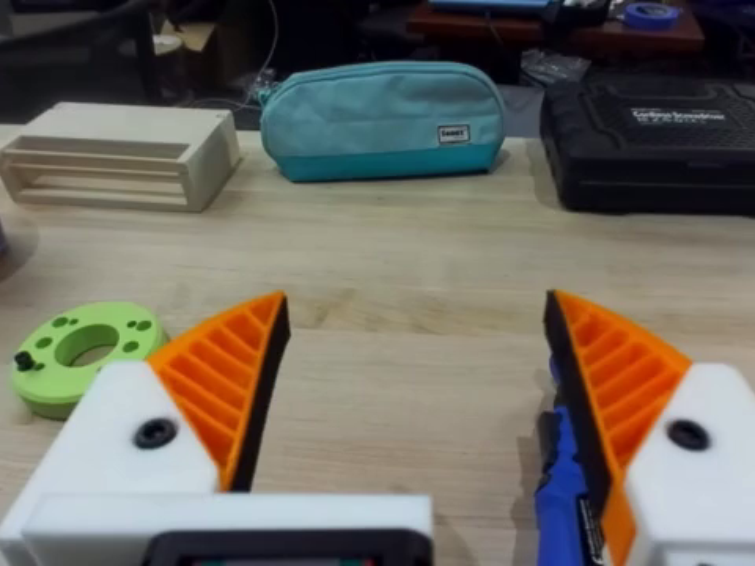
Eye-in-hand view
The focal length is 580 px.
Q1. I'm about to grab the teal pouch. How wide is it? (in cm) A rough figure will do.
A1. 11

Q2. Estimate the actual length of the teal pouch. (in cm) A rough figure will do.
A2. 24

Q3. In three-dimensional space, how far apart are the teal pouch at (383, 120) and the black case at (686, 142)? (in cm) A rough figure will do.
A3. 27

